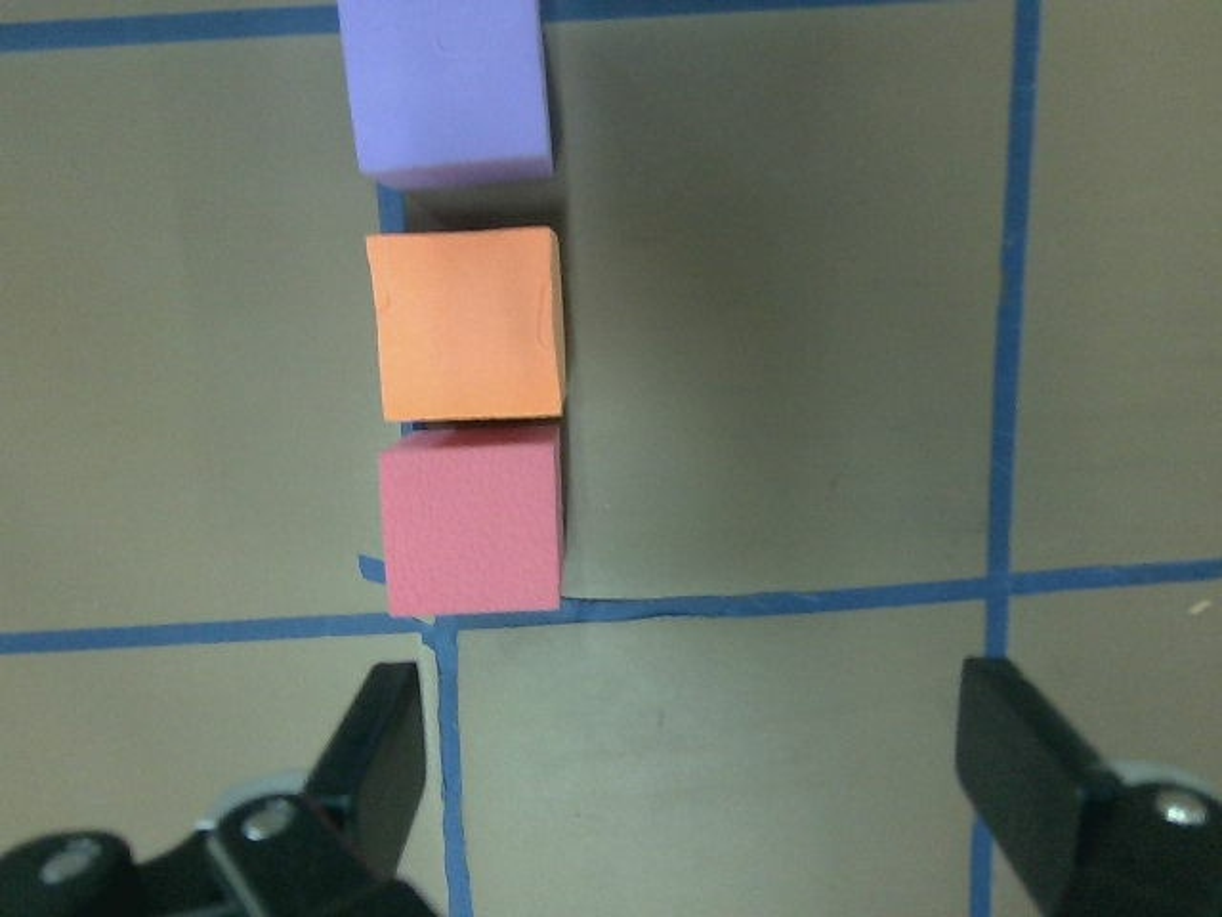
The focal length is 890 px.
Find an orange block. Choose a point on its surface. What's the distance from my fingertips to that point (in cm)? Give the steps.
Where the fingertips would meet: at (691, 672), depth: about 15.9 cm
Orange block: at (470, 321), depth: about 29.8 cm
Ahead = object depth - fingertip depth = 29.8 - 15.9 = 13.9 cm
Right of the fingertips: about -6.3 cm
Down from the fingertips: about -8.3 cm
Straight-line distance = sqrt(ahead^2 + right^2 + down^2) = sqrt(13.9^2 + (-6.3)^2 + (-8.3)^2) = 17.4 cm
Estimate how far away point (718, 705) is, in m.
0.388
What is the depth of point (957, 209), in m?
0.344
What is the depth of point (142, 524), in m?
0.360
